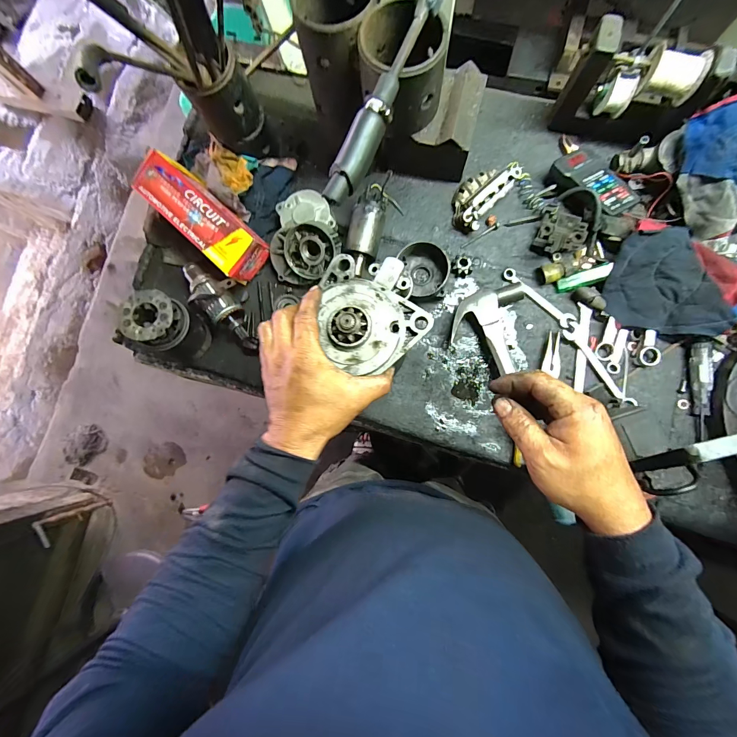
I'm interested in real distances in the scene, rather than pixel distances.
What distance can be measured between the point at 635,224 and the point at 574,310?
131 millimetres

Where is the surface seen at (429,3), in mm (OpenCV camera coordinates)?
(56, -339, 326)

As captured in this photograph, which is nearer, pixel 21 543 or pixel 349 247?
pixel 349 247

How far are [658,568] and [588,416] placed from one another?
0.378ft

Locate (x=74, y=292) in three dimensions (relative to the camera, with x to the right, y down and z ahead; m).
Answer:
(-1.504, -0.390, 1.796)

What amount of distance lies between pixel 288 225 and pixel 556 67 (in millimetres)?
659

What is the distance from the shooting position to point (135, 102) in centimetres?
190.5

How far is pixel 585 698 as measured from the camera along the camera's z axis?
206mm

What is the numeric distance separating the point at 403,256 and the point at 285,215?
0.628 ft

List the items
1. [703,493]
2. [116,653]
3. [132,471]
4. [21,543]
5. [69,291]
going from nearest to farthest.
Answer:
[116,653]
[703,493]
[21,543]
[132,471]
[69,291]

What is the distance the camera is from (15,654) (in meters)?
1.144

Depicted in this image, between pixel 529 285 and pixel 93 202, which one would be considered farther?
pixel 93 202

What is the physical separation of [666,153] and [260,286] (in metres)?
0.616

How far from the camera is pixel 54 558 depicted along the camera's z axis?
122.2 centimetres

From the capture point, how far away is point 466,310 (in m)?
0.514

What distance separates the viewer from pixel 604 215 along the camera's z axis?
1.596ft

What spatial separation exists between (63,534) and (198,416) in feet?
1.916

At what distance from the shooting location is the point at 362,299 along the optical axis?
0.364 metres

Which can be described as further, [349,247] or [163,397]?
[163,397]

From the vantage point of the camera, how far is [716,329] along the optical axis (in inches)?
18.07

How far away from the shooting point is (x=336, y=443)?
1274 mm

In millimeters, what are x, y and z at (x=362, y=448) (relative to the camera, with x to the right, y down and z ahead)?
(-23, 296, 1303)

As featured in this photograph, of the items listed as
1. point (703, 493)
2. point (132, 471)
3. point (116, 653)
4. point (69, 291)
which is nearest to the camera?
point (116, 653)
